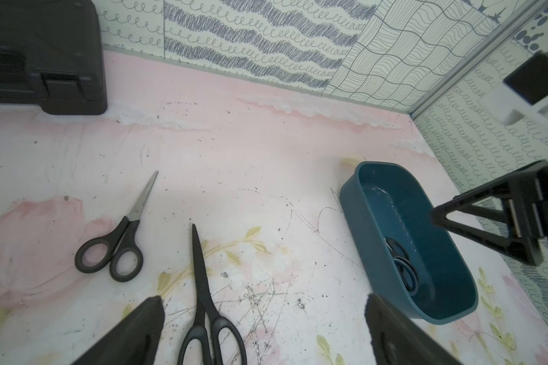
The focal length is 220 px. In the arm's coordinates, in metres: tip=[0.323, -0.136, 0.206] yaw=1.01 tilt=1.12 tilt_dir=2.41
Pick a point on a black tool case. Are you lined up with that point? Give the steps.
Black tool case: at (30, 43)
Spot straight below the gripper: (209, 334)
Gap right in the image ≈ -0.265 m
Gap up in the image ≈ 0.272 m
Image right, in the arm's axes = (cos(yaw), sin(yaw)) = (cos(1.01), sin(1.01)) = (0.532, 0.847)
Image up, in the arm's axes = (-sin(yaw), cos(yaw)) = (-0.847, 0.532)
Move = gap right × image right + gap up × image up = -0.265 × (0.532, 0.847) + 0.272 × (-0.847, 0.532) = (-0.371, -0.080) m
New position = tip + move = (0.323, -0.136) + (-0.371, -0.080) = (-0.048, -0.216) m
Length of the move = √((-0.371)² + (-0.080)²) = 0.380 m
Lined up (within 0.02 m)? 0.380 ≥ 0.02, so no
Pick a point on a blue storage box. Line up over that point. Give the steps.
Blue storage box: at (386, 205)
Spot straight below the gripper: (209, 334)
Gap right in the image ≈ 0.335 m
Gap up in the image ≈ 0.217 m
Image right, in the arm's axes = (cos(yaw), sin(yaw)) = (cos(1.01), sin(1.01)) = (0.532, 0.847)
Image up, in the arm's axes = (-sin(yaw), cos(yaw)) = (-0.847, 0.532)
Move = gap right × image right + gap up × image up = 0.335 × (0.532, 0.847) + 0.217 × (-0.847, 0.532) = (-0.006, 0.399) m
New position = tip + move = (0.323, -0.136) + (-0.006, 0.399) = (0.317, 0.263) m
Length of the move = √((-0.006)² + 0.399²) = 0.399 m
Lined up already (within 0.02 m)? 0.399 ≥ 0.02, so no
